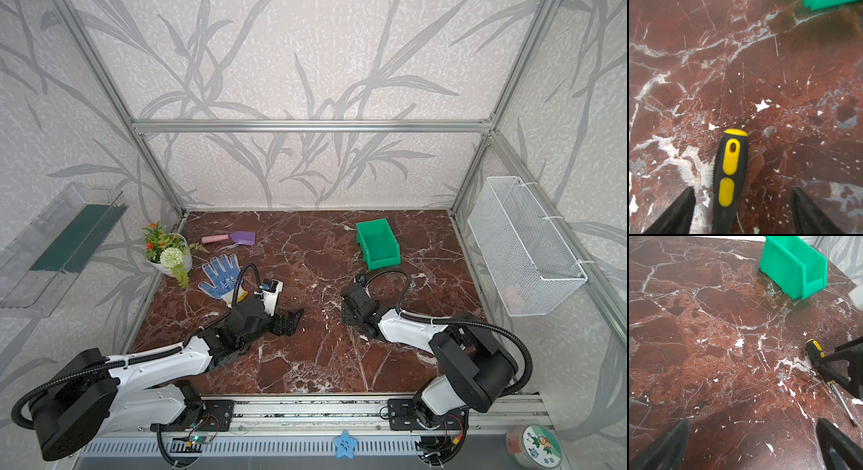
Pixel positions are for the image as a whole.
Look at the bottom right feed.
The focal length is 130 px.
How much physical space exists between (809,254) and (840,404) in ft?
1.208

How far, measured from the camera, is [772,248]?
0.322m

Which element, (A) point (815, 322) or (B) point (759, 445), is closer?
(B) point (759, 445)

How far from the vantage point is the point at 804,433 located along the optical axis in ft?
0.624

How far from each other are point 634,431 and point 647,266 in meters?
0.302

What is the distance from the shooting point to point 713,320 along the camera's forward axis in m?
0.258

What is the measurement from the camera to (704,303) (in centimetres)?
27.5

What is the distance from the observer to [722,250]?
392 millimetres

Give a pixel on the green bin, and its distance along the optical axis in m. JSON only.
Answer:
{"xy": [793, 266], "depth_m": 0.301}

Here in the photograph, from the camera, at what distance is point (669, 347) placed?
21.4 centimetres

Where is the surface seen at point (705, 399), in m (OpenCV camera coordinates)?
(-0.055, 0.060, 0.187)

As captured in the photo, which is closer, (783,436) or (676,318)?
(783,436)

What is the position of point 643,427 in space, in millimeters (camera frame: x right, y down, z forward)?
(-119, 81, 160)

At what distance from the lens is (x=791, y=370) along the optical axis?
0.783 feet

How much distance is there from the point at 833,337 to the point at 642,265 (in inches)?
17.89

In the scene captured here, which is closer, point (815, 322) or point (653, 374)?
point (653, 374)

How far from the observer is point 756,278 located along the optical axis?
36.1 centimetres

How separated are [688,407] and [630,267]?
0.976ft
